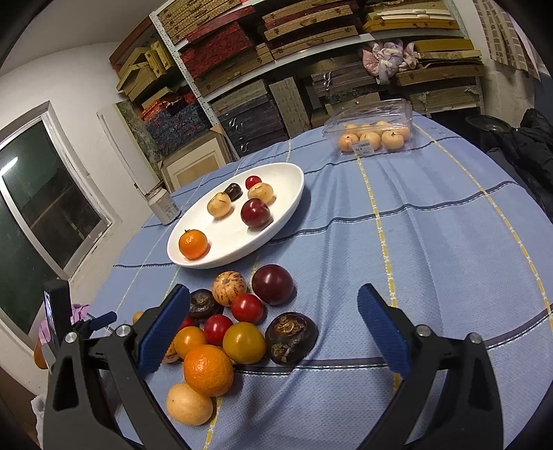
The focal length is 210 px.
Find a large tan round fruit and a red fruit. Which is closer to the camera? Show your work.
Large tan round fruit: at (181, 397), depth ≈ 12.5 cm
Red fruit: at (246, 308), depth ≈ 18.7 cm
Compare the depths: 12.5 < 18.7
Answer: large tan round fruit
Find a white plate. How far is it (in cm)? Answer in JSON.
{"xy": [231, 239], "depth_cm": 31.7}
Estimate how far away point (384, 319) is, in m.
0.076
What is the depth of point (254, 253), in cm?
27.8
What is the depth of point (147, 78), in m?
1.112
